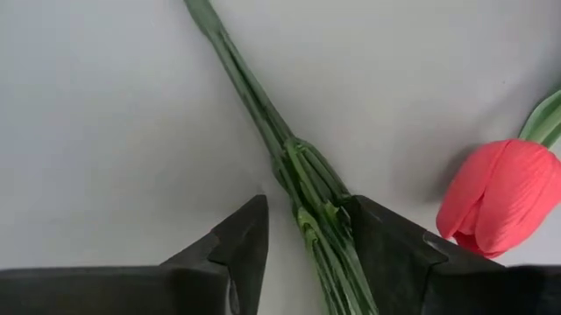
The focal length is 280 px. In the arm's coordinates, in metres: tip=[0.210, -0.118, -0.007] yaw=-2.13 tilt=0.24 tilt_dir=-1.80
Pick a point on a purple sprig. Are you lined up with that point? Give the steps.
Purple sprig: pixel (311, 197)
Spot straight below the gripper: (309, 209)
Error right in the image ≈ -0.001 m
Error up in the image ≈ 0.007 m
Image right, in the arm's axes = (cos(yaw), sin(yaw)) = (cos(-2.13), sin(-2.13)) = (-0.531, -0.848)
Image up, in the arm's axes = (-sin(yaw), cos(yaw)) = (0.848, -0.531)
Move = error right × image right + error up × image up = -0.001 × (-0.531, -0.848) + 0.007 × (0.848, -0.531) = (0.006, -0.003) m
Goal = tip + move = (0.210, -0.118) + (0.006, -0.003) = (0.216, -0.121) m
Distance to move = √(0.006² + (-0.003)²) = 0.007 m
Lined up (within 0.02 m)? 0.007 < 0.02, so yes
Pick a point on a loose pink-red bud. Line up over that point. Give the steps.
Loose pink-red bud: pixel (495, 197)
Spot straight below the gripper: (309, 209)
Error right in the image ≈ 0.063 m
Error up in the image ≈ 0.007 m
Image right, in the arm's axes = (cos(yaw), sin(yaw)) = (cos(-2.13), sin(-2.13)) = (-0.531, -0.848)
Image up, in the arm's axes = (-sin(yaw), cos(yaw)) = (0.848, -0.531)
Move = error right × image right + error up × image up = 0.063 × (-0.531, -0.848) + 0.007 × (0.848, -0.531) = (-0.028, -0.057) m
Goal = tip + move = (0.210, -0.118) + (-0.028, -0.057) = (0.182, -0.175) m
Distance to move = √((-0.028)² + (-0.057)²) = 0.064 m
Already lined up (within 0.02 m)? 0.064 ≥ 0.02, so no
